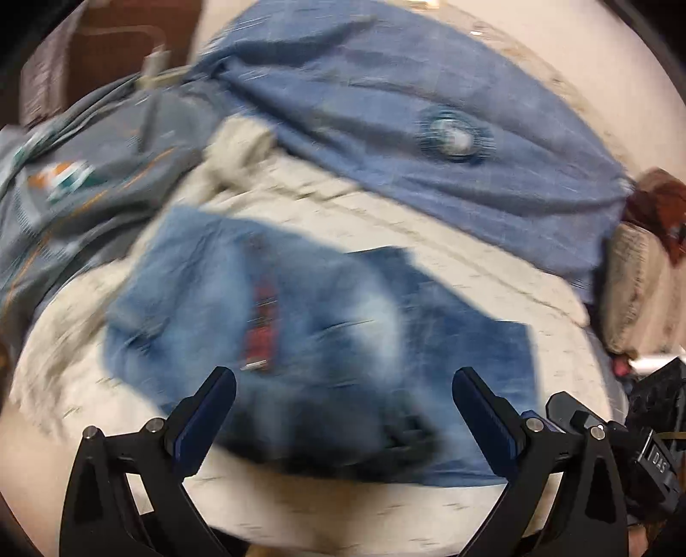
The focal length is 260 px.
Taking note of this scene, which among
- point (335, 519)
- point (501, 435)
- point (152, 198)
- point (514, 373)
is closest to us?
point (501, 435)

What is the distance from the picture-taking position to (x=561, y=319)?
388 millimetres

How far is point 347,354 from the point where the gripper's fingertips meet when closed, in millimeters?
94

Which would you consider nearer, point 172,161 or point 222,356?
point 222,356

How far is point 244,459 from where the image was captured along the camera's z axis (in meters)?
0.159

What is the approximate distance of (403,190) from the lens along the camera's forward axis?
1.438 ft

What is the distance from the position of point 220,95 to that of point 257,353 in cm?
48.4

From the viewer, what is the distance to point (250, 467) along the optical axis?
158 mm

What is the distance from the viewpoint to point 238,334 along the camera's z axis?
7.03 inches

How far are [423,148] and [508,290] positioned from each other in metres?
0.292

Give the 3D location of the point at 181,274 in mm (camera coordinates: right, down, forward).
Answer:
(-126, -16, 181)

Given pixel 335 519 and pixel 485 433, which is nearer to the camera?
pixel 485 433

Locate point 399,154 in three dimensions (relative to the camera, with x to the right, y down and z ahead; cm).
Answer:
(10.5, -25.1, 41.9)

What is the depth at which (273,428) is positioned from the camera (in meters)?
0.164

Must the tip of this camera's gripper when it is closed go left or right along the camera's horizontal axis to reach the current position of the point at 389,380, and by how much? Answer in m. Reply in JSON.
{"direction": "right", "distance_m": 0.044}

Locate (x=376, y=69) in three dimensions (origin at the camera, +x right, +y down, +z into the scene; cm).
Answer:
(6.6, -42.1, 35.7)

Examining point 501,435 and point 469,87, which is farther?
point 469,87

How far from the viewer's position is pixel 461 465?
0.612ft

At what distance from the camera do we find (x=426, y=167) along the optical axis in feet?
1.394

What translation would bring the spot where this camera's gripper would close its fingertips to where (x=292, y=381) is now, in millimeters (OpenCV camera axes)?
(-36, 29, 55)

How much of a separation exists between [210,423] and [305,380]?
0.115 metres

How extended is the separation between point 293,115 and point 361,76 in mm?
157

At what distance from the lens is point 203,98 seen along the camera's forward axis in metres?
0.338

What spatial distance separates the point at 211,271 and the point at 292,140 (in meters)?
0.321

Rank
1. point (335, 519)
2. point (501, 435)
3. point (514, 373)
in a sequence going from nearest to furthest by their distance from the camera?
point (501, 435) → point (335, 519) → point (514, 373)

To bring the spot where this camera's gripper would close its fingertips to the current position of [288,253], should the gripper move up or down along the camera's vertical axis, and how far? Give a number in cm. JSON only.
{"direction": "up", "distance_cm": 7.2}

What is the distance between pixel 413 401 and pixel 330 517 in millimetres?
126
